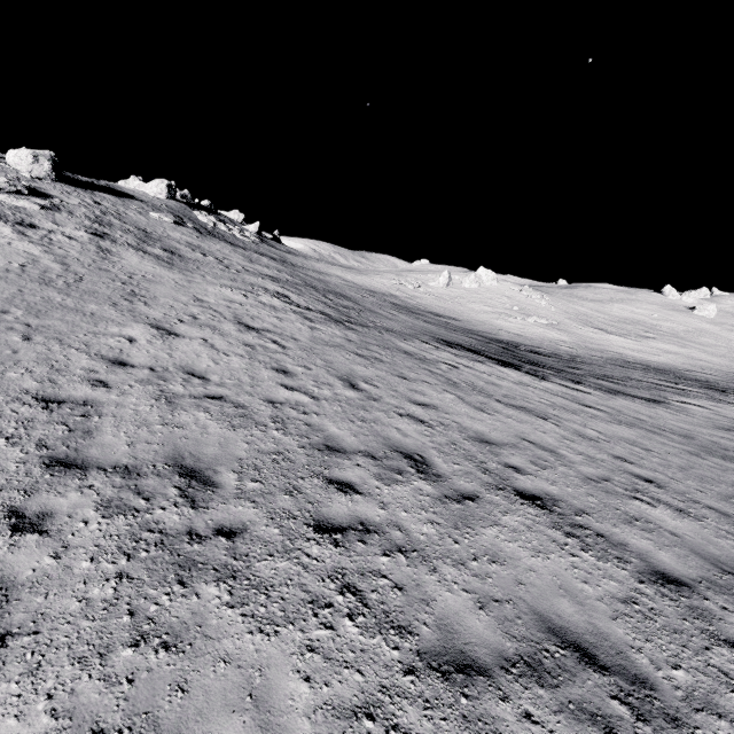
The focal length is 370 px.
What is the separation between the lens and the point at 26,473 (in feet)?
16.7

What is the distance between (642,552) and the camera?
20.3 feet

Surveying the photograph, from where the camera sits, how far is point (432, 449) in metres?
8.16

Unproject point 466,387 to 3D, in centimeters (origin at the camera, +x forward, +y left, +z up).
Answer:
(1330, -359, -73)

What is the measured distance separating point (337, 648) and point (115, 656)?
6.60 ft

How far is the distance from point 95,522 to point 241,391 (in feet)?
14.8

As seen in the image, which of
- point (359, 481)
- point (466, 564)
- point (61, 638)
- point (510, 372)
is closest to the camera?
point (61, 638)

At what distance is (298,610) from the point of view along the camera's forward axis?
4.00 metres

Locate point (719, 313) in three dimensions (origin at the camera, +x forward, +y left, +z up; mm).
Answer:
(71625, -68827, 10408)

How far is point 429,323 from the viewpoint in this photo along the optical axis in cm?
2784

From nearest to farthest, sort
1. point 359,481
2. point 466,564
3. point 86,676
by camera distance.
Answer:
point 86,676
point 466,564
point 359,481

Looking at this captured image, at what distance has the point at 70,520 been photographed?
452cm

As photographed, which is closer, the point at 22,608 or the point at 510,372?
the point at 22,608

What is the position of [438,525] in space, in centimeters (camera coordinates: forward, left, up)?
(577, -113, -250)

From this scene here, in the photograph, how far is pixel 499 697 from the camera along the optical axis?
3.57m

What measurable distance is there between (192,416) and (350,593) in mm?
4765

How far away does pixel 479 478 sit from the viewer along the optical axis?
24.2 feet

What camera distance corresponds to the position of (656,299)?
7550 centimetres

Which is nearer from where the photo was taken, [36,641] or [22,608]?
[36,641]

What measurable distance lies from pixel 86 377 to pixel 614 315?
65.6 metres

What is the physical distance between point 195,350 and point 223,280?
11.9 metres

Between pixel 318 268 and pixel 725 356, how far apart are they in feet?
168

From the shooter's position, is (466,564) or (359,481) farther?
(359,481)
